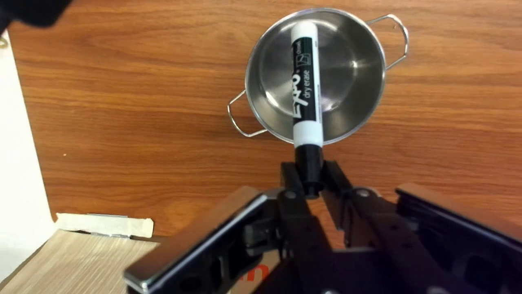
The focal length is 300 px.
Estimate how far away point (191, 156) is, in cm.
30.9
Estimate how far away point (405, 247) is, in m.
0.091
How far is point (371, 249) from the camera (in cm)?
9.9
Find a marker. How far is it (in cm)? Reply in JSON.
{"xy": [307, 110], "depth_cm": 17.7}
